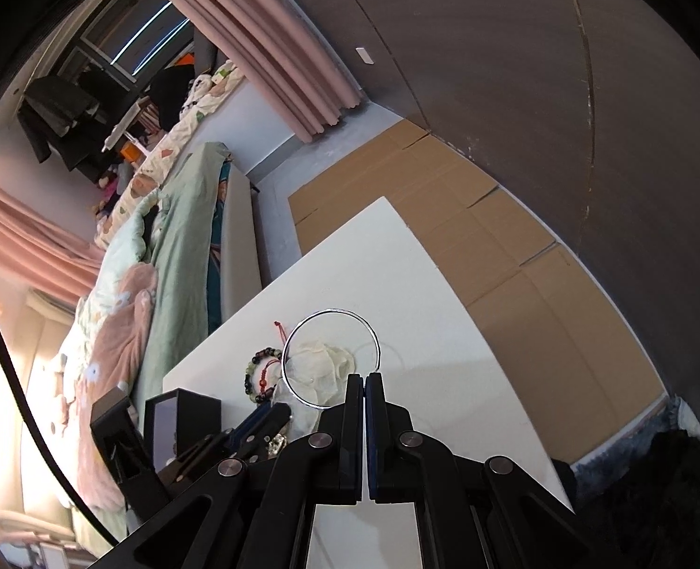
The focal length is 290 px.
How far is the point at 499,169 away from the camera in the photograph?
67.5 cm

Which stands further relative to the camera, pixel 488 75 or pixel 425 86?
pixel 425 86

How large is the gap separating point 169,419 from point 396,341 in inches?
12.12

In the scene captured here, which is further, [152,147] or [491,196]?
[152,147]

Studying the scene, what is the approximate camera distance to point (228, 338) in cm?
32.7

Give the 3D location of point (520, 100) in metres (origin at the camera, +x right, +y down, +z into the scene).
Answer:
(0.310, -0.353, 0.392)

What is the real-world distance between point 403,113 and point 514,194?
2.238ft

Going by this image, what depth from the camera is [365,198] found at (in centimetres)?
100.9

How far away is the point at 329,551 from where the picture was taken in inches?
5.89

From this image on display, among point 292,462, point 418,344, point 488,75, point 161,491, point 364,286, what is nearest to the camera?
point 292,462

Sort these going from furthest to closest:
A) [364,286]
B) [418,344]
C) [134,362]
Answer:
[134,362], [364,286], [418,344]

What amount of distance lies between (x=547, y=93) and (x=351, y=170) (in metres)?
0.901

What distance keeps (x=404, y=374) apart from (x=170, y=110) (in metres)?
1.937

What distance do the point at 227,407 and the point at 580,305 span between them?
66.8cm

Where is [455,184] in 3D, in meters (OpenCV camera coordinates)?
(0.321, -0.315, 0.817)

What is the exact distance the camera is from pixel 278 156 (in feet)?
5.077

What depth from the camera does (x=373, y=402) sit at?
3.82 inches

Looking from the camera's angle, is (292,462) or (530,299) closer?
(292,462)

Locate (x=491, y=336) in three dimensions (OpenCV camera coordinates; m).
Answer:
(0.305, 0.108, 0.569)

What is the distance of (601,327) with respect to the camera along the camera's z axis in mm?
431

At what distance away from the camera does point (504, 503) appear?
0.046 meters

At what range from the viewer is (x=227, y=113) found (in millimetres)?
1261

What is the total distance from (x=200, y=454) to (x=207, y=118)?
1.613 metres
